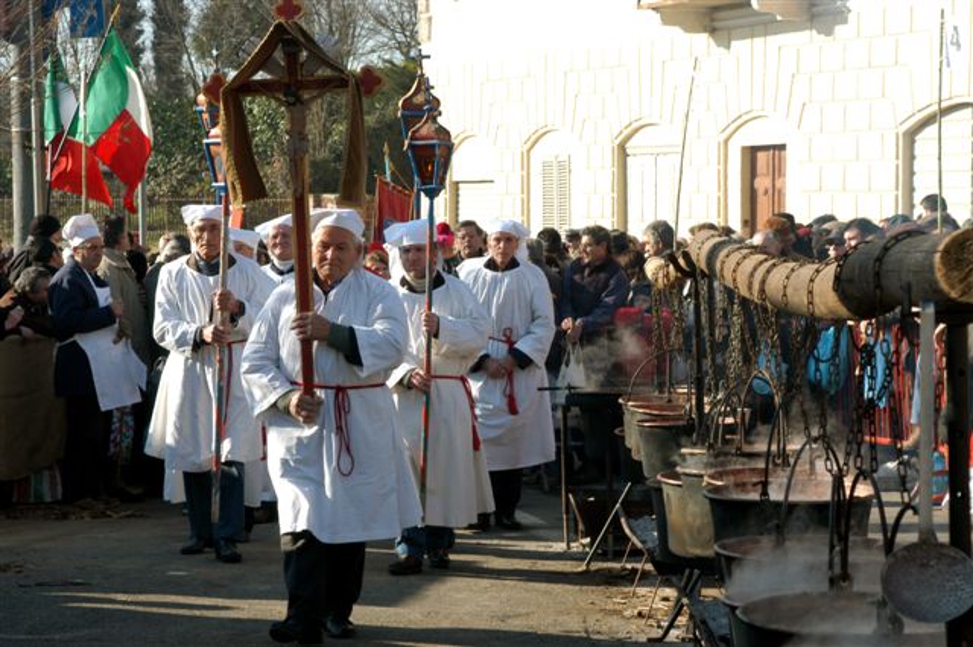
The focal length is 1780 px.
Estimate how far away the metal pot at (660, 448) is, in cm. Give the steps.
Opposite edges: (653, 418), (653, 480)
True size ≈ 29.8 cm
Apparent size = 480 − 418 = 62 px
Distance = focal length × true size / apparent size = 1780 × 29.8 / 62 = 855.5 cm
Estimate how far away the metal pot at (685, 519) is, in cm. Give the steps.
Opposite edges: (680, 470), (693, 558)
True size ≈ 35.3 cm
Apparent size = √((693 − 680)² + (558 − 470)²) = 89 px
Distance = focal length × true size / apparent size = 1780 × 35.3 / 89 = 706.0 cm
